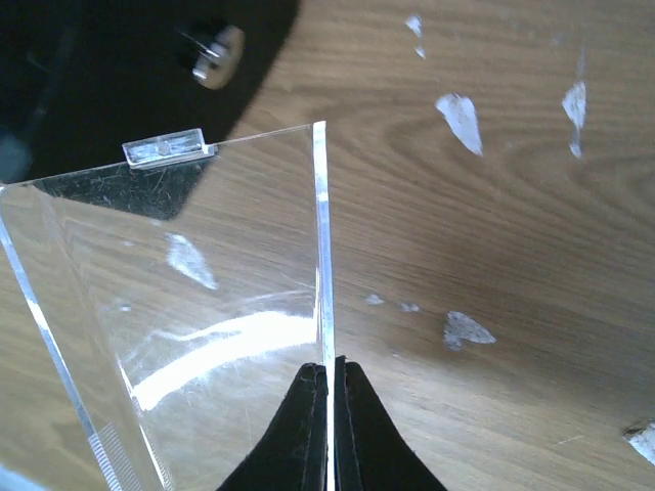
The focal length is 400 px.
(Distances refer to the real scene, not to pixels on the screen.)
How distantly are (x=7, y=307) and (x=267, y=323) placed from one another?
0.141m

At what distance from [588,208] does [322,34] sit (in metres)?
0.108

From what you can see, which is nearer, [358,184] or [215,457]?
[358,184]

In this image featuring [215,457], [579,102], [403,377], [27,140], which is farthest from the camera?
[215,457]

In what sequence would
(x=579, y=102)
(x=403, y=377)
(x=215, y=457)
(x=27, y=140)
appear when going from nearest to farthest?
(x=27, y=140) → (x=579, y=102) → (x=403, y=377) → (x=215, y=457)

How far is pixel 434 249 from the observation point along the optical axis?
0.453 ft

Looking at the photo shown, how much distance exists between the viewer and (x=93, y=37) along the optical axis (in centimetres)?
9.0

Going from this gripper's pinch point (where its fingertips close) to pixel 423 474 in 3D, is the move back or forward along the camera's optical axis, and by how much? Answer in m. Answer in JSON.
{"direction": "back", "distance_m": 0.044}

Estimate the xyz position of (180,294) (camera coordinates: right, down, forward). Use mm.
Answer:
(-62, 20, 167)

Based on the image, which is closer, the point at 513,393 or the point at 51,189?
the point at 513,393

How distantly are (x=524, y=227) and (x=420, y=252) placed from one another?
0.113 ft

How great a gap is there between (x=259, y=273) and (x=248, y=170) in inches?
1.59

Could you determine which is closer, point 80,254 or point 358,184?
point 358,184

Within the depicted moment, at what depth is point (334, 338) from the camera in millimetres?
150

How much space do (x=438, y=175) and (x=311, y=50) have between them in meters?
0.065

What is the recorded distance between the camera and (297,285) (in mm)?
153

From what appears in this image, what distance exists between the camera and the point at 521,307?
13.1 cm

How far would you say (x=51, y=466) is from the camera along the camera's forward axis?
19.5 centimetres

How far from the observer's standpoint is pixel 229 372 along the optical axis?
0.163 meters

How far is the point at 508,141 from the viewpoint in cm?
12.9

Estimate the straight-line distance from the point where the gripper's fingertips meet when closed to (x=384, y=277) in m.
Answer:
0.056

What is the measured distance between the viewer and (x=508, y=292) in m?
0.132

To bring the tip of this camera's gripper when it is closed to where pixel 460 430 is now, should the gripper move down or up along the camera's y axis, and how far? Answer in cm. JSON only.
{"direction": "down", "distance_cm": 3.1}

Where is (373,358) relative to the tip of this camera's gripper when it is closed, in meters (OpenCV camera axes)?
(0.016, 0.008, 0.051)

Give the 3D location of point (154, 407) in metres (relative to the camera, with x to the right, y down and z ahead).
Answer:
(-0.077, 0.070, 0.174)

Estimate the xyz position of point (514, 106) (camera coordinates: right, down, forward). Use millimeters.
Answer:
(60, -45, 128)

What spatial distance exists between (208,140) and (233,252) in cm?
4.4
